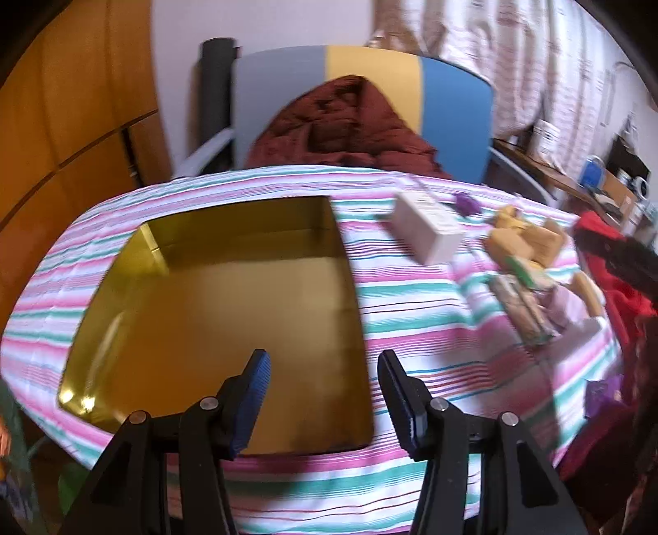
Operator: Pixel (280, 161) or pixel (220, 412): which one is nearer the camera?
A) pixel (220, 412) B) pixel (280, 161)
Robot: A) pixel (220, 412)
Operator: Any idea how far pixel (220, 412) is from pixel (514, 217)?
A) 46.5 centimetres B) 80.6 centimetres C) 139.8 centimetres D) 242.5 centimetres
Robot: A) 46.5 centimetres
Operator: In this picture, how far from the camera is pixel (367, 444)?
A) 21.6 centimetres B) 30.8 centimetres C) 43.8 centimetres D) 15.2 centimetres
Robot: D) 15.2 centimetres
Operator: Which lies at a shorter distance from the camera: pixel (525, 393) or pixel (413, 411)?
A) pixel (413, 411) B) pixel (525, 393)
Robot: A) pixel (413, 411)
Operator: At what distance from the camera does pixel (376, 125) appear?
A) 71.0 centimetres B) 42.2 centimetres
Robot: A) 71.0 centimetres
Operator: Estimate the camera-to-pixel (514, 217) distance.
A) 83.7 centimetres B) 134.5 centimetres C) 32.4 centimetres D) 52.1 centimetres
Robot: C) 32.4 centimetres
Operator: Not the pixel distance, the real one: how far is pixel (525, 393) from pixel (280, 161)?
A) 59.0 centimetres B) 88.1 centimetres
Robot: B) 88.1 centimetres
